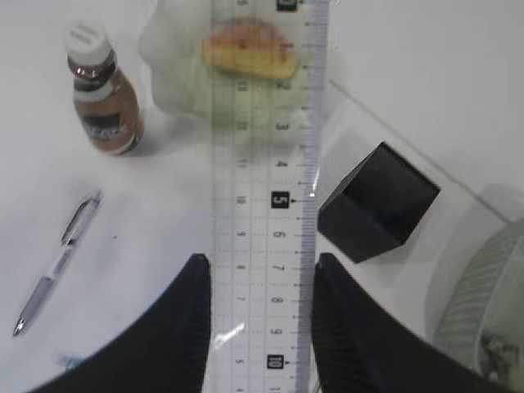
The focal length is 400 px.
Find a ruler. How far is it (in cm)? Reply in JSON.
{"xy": [264, 171], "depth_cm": 10.5}
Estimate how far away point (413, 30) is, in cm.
58.5
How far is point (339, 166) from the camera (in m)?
0.496
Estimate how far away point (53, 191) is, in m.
0.428
